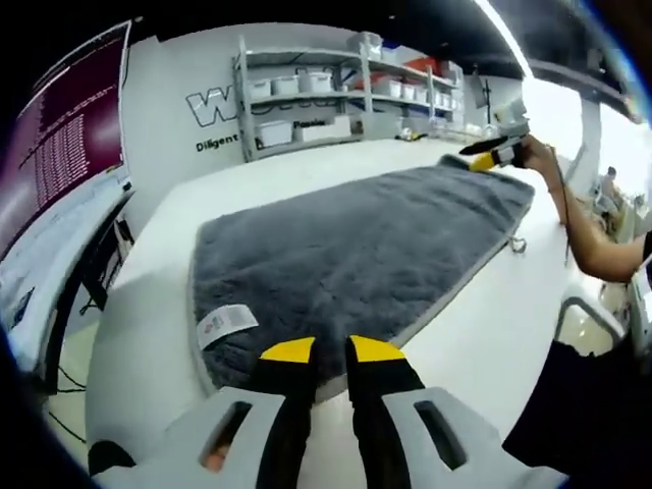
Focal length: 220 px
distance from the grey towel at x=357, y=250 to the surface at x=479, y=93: 2496 mm
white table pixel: x=479, y=326
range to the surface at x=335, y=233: 263 mm
